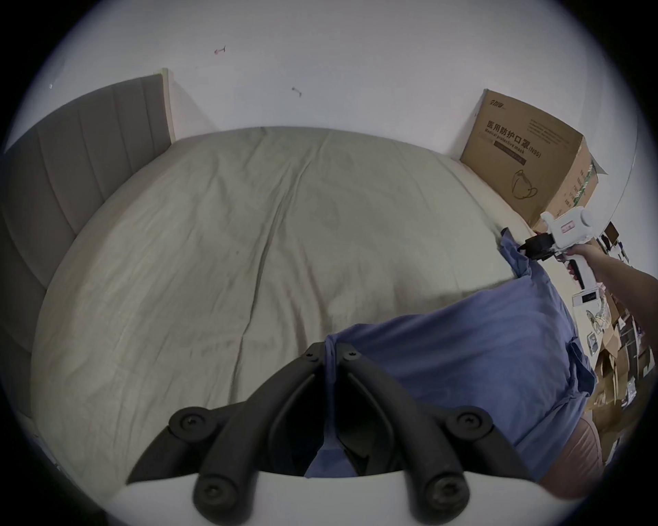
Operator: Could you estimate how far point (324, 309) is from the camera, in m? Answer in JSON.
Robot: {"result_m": 0.189}
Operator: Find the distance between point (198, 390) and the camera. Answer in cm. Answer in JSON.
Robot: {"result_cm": 11.9}
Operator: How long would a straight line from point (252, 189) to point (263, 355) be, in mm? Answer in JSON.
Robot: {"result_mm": 279}
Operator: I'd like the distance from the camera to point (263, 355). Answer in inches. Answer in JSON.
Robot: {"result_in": 6.0}
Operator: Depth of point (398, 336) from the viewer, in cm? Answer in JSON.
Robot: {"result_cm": 16.4}
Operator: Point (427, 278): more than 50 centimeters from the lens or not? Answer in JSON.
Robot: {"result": false}
